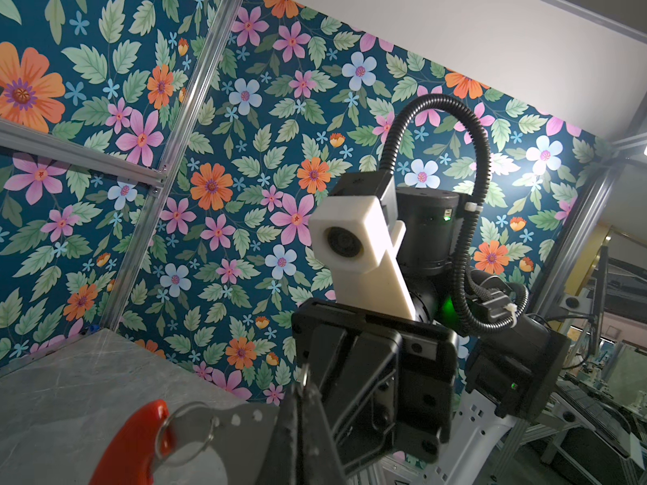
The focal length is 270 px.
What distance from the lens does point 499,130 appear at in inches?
28.39

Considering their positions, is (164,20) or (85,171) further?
(164,20)

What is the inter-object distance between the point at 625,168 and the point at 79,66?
3.815 ft

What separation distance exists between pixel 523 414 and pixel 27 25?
81.6 cm

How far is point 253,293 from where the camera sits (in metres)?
0.734

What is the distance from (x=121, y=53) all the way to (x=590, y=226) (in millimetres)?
1072

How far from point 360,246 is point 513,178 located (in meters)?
0.762

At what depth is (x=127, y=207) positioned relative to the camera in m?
0.629

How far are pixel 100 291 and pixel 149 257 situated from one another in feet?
0.444

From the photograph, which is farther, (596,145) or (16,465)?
(596,145)

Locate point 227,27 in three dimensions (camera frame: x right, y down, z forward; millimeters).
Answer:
(-251, -519, 690)

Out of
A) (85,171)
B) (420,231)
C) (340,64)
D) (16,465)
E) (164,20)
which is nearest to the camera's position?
(420,231)

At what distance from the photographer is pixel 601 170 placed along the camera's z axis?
717 millimetres

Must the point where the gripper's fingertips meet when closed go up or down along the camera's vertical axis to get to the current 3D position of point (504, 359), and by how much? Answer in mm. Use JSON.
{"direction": "down", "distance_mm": 109}

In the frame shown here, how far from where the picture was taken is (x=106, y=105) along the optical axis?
47.4 cm

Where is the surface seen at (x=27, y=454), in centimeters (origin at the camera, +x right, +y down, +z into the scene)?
(-42.9, 28.7, 35.6)

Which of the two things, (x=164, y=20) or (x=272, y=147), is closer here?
(x=164, y=20)

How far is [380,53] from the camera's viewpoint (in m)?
0.709

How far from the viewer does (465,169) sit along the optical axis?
0.724 meters

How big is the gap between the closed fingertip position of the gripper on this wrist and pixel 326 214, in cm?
8.0

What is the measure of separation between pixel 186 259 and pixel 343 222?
710 mm

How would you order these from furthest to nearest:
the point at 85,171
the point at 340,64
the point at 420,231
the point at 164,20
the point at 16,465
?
the point at 340,64 → the point at 164,20 → the point at 85,171 → the point at 16,465 → the point at 420,231

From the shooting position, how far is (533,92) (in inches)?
28.90

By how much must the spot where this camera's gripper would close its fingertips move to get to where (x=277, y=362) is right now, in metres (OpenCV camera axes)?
(-0.124, 0.261, 0.655)

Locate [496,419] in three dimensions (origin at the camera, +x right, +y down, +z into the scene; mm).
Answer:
(244, 236, 405)

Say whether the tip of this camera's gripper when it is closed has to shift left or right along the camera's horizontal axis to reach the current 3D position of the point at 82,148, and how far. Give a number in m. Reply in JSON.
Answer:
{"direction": "left", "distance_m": 0.398}

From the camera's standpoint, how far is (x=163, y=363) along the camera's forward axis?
64.8 cm
